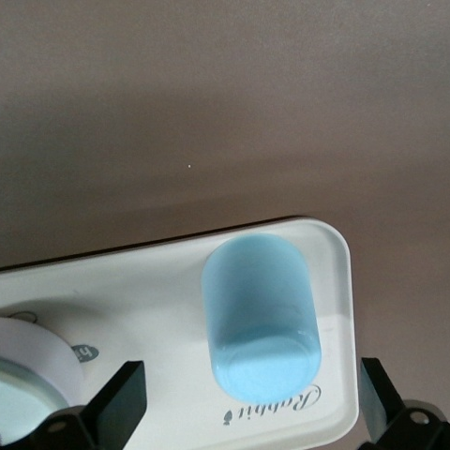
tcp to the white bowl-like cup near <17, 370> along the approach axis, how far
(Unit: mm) 36 mm
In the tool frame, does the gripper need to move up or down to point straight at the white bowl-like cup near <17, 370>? down
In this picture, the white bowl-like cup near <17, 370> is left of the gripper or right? left
